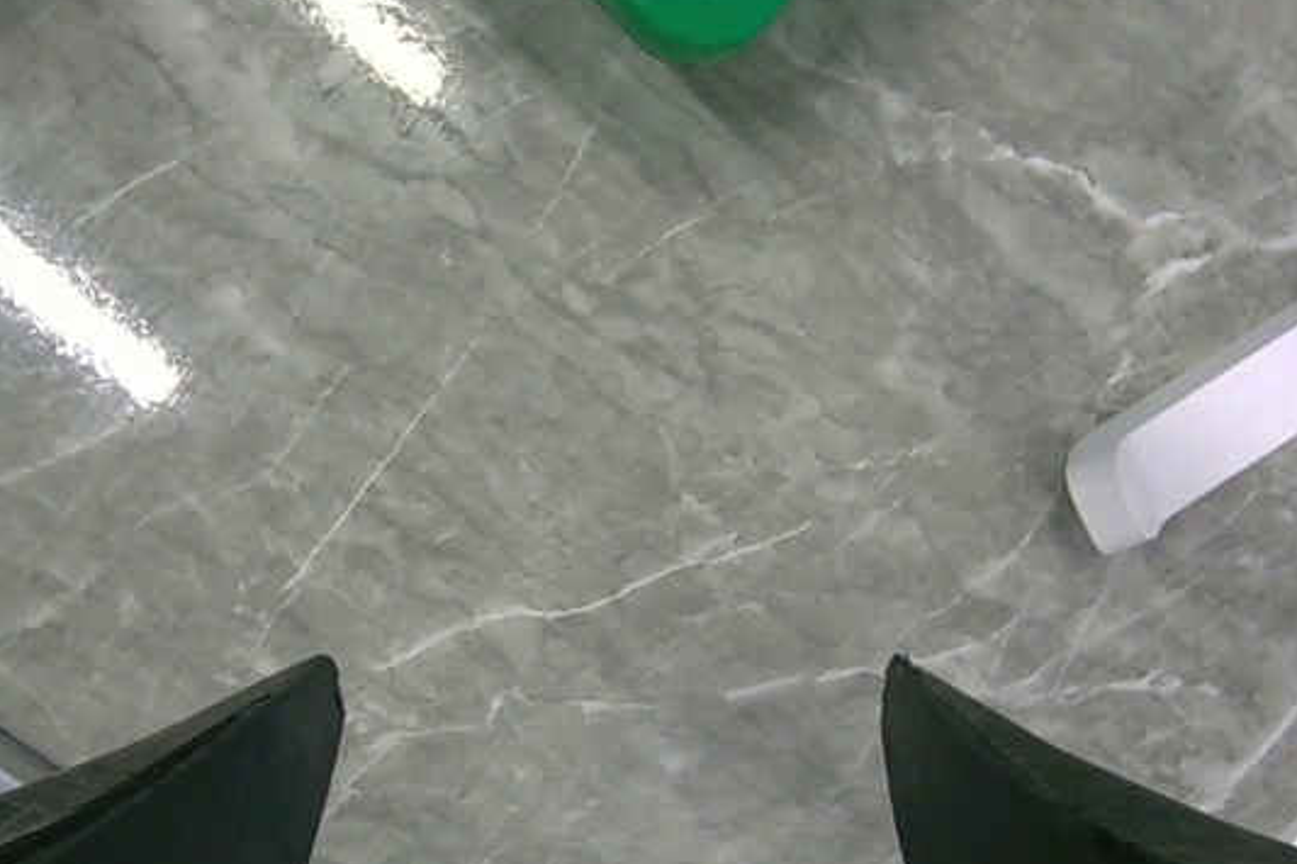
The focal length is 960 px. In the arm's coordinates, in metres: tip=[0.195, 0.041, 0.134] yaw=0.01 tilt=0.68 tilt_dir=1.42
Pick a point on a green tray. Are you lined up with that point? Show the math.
Green tray: pixel (687, 23)
Going straight down, the gripper lands at: (567, 535)
Offset right in the image ≈ 0.023 m
Offset up in the image ≈ 0.117 m
Image right, in the arm's axes = (cos(yaw), sin(yaw)) = (cos(0.01), sin(0.01)) = (1.000, 0.010)
Image up, in the arm's axes = (-sin(yaw), cos(yaw)) = (-0.010, 1.000)
Move = offset right × image right + offset up × image up = 0.023 × (1.000, 0.010) + 0.117 × (-0.010, 1.000) = (0.022, 0.117) m
New position = tip + move = (0.195, 0.041) + (0.022, 0.117) = (0.217, 0.158) m
Distance to move = √(0.022² + 0.117²) = 0.119 m
Lined up (within 0.02 m)? 0.119 ≥ 0.02, so no
